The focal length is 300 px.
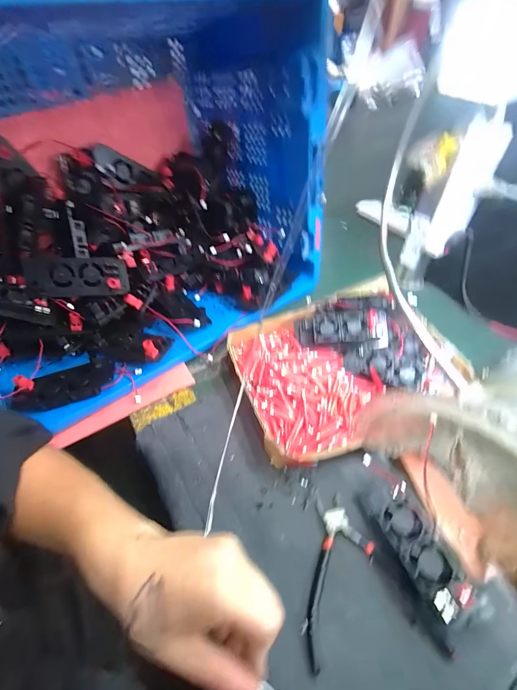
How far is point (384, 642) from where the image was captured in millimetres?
261

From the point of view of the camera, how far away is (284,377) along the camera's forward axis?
0.428 metres

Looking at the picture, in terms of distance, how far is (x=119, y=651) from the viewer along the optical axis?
0.308m

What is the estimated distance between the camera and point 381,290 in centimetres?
56.0

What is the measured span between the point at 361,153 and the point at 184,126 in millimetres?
1254

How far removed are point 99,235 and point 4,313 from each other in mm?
187

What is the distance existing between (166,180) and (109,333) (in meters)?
0.286

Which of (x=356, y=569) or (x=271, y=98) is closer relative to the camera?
(x=356, y=569)

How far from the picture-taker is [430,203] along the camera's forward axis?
1.645 ft

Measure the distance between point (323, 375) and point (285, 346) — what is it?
81 millimetres

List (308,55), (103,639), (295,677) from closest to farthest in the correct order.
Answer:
(295,677), (103,639), (308,55)

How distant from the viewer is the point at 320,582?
0.951 feet

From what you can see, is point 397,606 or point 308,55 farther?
point 308,55

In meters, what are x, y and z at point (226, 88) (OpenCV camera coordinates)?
(-0.052, -0.414, 0.539)

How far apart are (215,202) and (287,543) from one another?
21.45 inches

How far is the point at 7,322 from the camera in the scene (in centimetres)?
45.5

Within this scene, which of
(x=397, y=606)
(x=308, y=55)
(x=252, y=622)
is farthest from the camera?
(x=308, y=55)

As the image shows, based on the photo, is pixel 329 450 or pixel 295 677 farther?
pixel 329 450

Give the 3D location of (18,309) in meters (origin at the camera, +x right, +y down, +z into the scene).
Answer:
(-0.344, -0.046, 0.451)

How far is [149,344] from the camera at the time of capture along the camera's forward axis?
45.5cm

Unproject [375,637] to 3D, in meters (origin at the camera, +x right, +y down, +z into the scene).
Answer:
(0.112, 0.282, 0.264)

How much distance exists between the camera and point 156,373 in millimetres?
486

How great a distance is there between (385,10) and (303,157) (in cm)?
242.0
